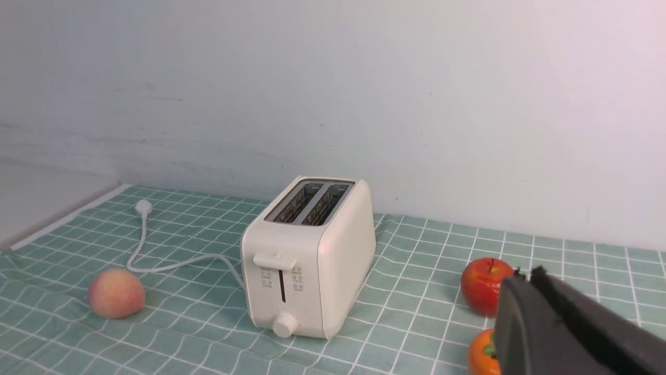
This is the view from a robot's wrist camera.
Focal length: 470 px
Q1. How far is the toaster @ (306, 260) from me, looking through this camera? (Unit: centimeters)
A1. It's 58.9 centimeters away.

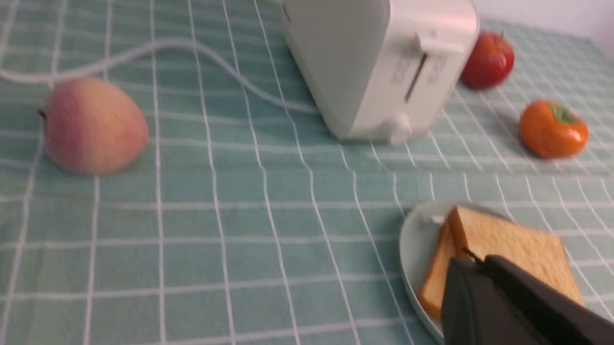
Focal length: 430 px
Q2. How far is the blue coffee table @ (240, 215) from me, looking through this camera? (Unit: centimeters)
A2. It's 37.8 centimeters away.

